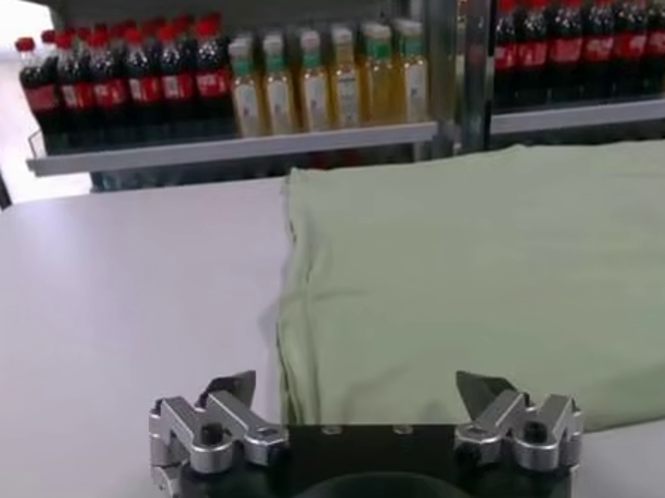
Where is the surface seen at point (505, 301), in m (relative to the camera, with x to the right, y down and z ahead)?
(0.112, 0.034, 0.319)

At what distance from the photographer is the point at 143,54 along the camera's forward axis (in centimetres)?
101.7

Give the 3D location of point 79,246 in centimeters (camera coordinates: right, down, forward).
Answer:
(-22.8, -0.3, 43.7)

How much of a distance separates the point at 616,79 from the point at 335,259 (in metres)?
1.028

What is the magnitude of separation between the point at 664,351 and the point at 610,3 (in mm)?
1048

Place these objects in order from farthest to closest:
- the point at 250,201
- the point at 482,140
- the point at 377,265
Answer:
the point at 482,140 > the point at 250,201 > the point at 377,265

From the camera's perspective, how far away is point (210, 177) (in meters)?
1.331

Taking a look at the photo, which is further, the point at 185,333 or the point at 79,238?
the point at 79,238

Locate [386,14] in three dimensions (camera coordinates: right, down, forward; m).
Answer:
(0.145, -0.636, 1.345)

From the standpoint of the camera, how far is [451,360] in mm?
269

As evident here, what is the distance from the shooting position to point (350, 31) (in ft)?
3.441

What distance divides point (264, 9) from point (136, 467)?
1303mm

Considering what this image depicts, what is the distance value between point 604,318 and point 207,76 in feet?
3.099

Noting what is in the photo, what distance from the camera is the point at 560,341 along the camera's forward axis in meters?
0.278

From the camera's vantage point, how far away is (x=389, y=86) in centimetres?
107.9

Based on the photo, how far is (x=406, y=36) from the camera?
103.8 cm

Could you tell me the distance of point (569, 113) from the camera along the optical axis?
1.090 meters

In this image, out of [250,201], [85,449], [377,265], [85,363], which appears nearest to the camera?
[85,449]

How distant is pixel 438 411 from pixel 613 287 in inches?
6.43

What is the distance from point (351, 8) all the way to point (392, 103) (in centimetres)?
40.3

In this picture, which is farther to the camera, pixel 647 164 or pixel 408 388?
pixel 647 164

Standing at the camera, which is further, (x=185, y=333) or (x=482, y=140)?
(x=482, y=140)

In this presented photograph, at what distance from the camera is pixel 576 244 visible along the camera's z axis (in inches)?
15.03
